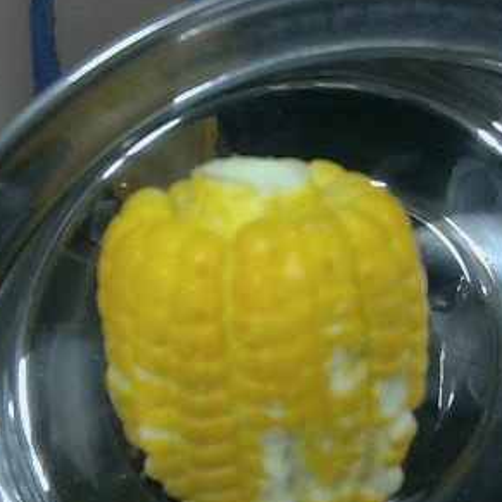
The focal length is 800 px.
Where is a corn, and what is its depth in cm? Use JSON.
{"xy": [266, 313], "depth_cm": 10.6}
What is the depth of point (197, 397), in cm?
10.9
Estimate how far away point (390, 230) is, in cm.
11.4
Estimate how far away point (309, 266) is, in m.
0.107
